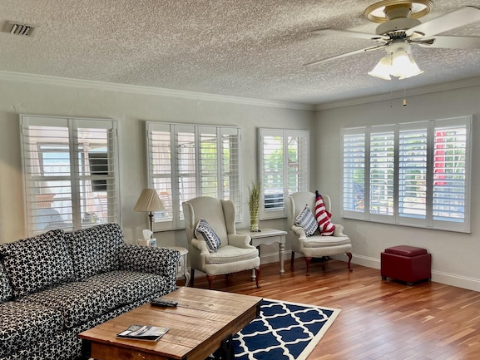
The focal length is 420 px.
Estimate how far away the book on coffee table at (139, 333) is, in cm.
259.0
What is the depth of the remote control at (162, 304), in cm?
314.6
